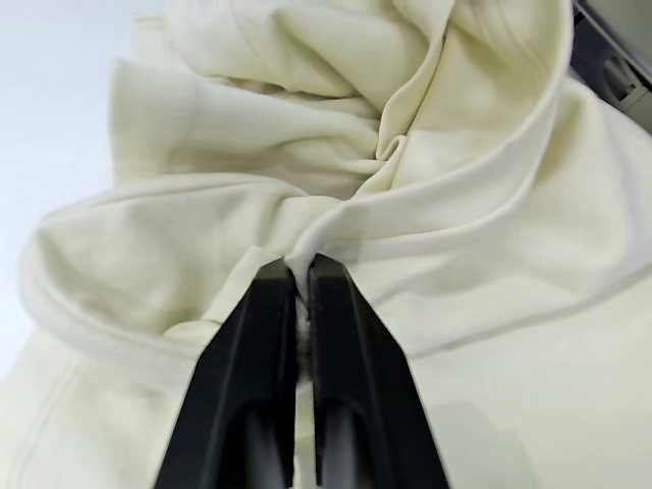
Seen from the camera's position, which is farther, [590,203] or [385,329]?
[590,203]

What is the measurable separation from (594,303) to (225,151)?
0.13 meters

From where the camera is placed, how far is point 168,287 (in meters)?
0.09

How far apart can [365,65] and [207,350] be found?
10.8 cm

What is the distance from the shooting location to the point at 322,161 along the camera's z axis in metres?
0.11

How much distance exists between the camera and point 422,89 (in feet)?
0.37

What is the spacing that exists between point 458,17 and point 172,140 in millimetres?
103

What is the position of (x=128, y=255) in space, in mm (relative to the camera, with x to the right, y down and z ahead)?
(-57, -1, 90)

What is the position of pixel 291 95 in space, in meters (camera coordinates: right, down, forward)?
(-0.013, -0.064, 0.122)

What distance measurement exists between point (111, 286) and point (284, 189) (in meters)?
0.06

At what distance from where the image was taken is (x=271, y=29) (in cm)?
10.7

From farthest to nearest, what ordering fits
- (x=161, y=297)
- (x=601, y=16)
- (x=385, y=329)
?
(x=601, y=16), (x=161, y=297), (x=385, y=329)

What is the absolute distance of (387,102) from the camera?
0.389 feet

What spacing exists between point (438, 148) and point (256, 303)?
8.4 centimetres

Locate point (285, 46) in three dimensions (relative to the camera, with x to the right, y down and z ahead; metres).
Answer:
(-0.014, -0.076, 0.110)

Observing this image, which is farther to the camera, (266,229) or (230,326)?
(266,229)

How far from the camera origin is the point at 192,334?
0.290ft

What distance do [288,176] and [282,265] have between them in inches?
1.58

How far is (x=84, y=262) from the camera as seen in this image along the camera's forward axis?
0.09 metres

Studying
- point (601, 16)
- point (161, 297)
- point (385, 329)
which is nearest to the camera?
point (385, 329)

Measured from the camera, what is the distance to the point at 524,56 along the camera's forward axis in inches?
3.90

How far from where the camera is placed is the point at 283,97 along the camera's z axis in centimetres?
12.2

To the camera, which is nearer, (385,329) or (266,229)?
(385,329)
